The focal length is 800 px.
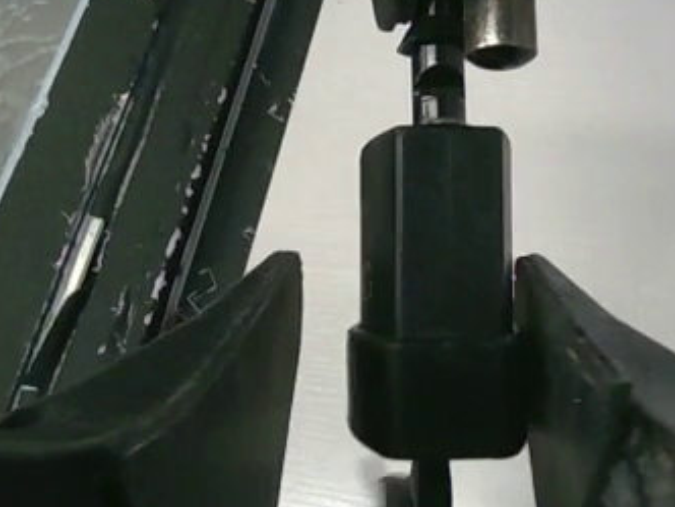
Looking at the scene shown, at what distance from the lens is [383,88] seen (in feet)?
1.42

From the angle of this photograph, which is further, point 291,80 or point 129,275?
point 291,80

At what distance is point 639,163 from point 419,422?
295mm

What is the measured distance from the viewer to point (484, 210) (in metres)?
0.12

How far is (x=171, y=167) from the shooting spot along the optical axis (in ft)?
1.49

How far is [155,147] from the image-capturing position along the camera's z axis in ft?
1.52

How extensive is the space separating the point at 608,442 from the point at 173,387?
0.05 meters

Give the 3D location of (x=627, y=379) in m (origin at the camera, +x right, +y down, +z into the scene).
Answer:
(0.032, 0.014, 0.087)

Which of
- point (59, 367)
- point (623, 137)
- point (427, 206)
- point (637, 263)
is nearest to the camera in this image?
point (427, 206)

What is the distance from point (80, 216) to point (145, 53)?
0.359ft

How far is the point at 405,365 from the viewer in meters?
0.12

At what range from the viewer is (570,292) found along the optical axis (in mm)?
121

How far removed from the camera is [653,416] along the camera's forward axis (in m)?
0.07

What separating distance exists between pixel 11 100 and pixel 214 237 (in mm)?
171

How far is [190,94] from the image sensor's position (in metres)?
0.47

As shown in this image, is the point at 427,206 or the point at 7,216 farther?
the point at 7,216

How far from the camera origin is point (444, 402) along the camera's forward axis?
11.6 cm

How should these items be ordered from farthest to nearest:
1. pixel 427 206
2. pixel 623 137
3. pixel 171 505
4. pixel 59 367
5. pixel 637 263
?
pixel 59 367 → pixel 623 137 → pixel 637 263 → pixel 427 206 → pixel 171 505

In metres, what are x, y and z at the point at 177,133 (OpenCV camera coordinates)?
(-0.091, -0.069, 0.462)

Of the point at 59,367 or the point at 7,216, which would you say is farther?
the point at 7,216

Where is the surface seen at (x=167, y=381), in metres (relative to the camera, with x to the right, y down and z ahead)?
(-0.018, 0.014, 0.091)

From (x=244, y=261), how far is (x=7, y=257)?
13.5 cm
